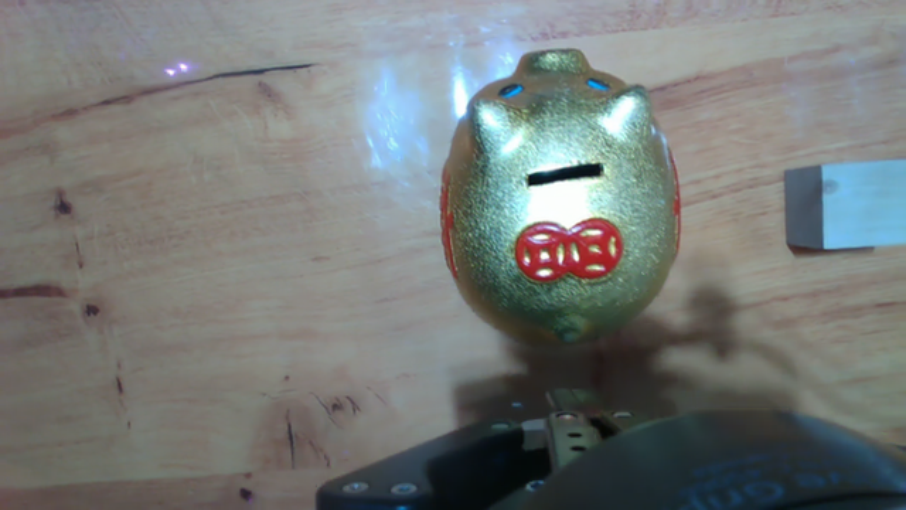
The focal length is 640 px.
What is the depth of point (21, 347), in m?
0.45
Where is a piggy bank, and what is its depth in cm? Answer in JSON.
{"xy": [561, 186], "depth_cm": 30.3}
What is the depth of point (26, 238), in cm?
44.1
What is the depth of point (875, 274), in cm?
41.7
